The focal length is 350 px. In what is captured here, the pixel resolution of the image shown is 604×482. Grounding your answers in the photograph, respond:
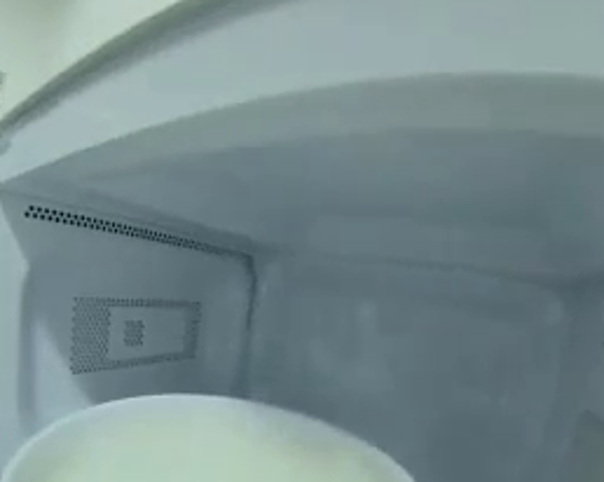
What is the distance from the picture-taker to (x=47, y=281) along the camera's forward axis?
16.2 cm

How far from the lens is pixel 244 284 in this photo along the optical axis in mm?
329

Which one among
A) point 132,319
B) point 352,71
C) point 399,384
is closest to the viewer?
point 352,71

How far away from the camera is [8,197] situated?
5.30 inches

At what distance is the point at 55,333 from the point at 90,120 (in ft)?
0.48

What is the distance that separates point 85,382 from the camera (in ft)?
0.64

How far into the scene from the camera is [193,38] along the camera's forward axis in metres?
0.07

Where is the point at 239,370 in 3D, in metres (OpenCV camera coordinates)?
(-0.059, 0.128, 0.329)

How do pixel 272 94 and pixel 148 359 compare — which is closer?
pixel 272 94

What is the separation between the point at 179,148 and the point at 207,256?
0.20 meters

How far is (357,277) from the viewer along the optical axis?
0.31 m

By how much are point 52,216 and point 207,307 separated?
17.0cm

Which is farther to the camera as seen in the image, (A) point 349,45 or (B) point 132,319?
(B) point 132,319

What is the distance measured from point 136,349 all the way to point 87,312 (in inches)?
2.27

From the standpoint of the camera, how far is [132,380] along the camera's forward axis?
0.23m

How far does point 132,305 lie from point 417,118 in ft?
0.76

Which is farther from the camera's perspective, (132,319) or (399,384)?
(399,384)

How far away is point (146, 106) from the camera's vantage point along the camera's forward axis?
81 millimetres

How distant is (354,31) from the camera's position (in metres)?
0.06

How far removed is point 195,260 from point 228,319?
7.5 centimetres

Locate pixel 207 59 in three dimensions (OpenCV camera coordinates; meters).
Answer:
(-0.018, -0.039, 0.073)

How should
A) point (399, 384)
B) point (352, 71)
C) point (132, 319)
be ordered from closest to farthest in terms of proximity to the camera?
1. point (352, 71)
2. point (132, 319)
3. point (399, 384)

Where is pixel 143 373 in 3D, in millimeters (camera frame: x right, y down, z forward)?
(-123, 101, 243)
